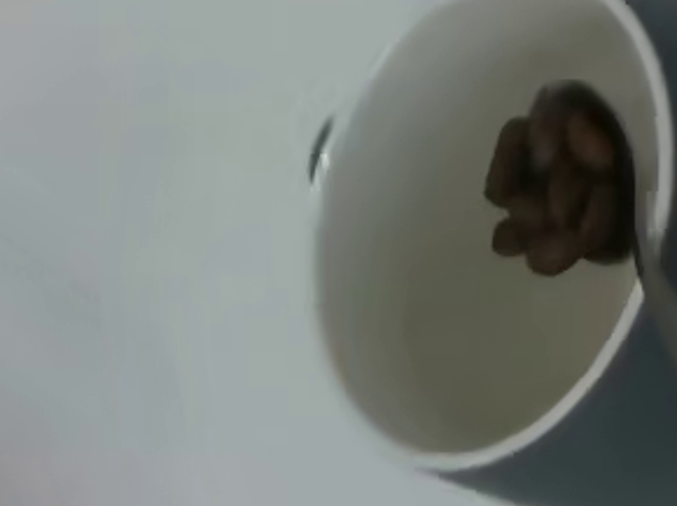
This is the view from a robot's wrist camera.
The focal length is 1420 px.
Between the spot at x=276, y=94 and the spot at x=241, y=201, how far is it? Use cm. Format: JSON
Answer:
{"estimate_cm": 3.3}
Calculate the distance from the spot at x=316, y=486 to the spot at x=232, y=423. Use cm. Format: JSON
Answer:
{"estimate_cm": 4.4}
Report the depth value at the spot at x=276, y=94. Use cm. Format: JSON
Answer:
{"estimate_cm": 40.9}
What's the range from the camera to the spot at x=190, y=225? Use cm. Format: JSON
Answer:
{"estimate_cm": 43.4}
